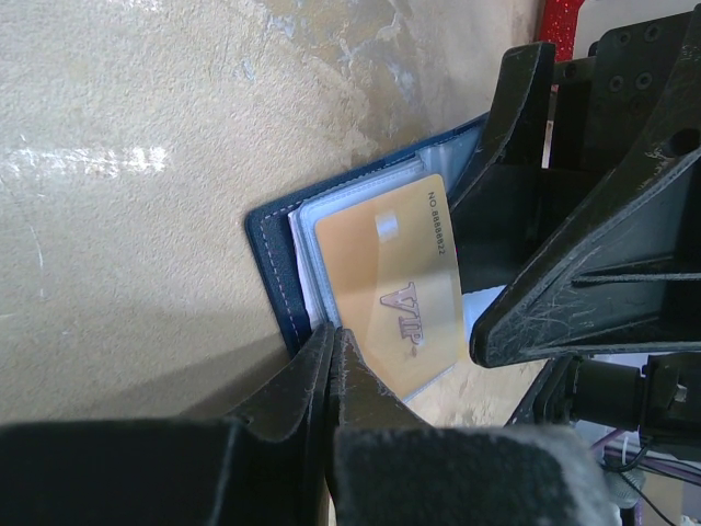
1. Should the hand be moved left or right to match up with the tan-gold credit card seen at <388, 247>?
right
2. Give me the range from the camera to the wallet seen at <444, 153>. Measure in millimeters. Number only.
175
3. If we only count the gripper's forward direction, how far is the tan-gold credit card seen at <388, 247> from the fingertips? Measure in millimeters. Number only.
24
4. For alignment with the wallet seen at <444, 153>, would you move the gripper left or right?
right
